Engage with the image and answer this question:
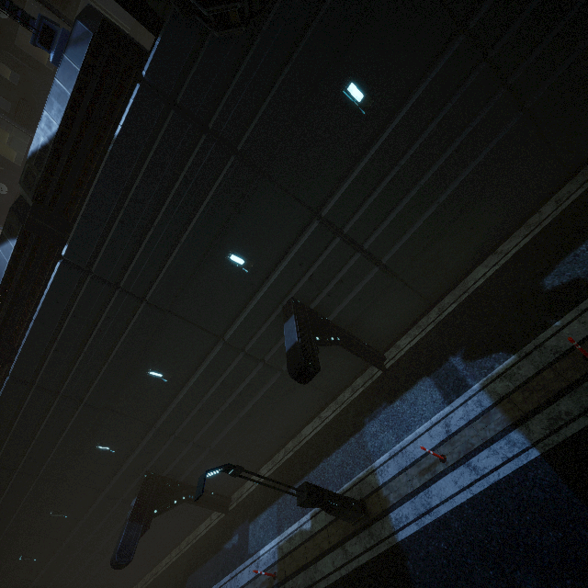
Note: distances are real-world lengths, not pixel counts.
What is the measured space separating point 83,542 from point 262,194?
23.4 m

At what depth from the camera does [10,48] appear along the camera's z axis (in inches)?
609

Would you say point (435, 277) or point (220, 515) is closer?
point (435, 277)

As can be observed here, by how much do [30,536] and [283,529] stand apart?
53.7 feet

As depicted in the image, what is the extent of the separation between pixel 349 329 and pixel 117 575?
24325mm

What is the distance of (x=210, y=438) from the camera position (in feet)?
46.1

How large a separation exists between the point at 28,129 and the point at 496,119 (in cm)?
2167

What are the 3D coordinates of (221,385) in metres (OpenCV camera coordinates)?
(-3.07, 3.89, 12.52)

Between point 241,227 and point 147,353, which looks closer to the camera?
point 241,227

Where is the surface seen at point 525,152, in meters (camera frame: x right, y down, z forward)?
(7.30, -4.44, 9.25)

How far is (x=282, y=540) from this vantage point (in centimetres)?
1169

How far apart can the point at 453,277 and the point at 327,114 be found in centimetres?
736

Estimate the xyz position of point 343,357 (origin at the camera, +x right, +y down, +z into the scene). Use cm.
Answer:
(211, 274, 1260)

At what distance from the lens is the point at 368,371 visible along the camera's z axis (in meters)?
12.7

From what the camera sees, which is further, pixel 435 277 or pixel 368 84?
pixel 435 277

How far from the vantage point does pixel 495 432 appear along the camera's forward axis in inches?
300

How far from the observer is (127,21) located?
47.0 feet

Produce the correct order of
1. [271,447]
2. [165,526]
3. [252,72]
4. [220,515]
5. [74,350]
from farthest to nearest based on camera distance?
[165,526], [220,515], [271,447], [74,350], [252,72]

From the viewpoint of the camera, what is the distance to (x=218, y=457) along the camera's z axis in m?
14.7

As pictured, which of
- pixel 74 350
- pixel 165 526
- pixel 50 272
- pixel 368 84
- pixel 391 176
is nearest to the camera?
pixel 368 84

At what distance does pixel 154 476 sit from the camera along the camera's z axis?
14797 mm

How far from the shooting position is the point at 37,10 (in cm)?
1499

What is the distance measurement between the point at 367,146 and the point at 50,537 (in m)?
26.6
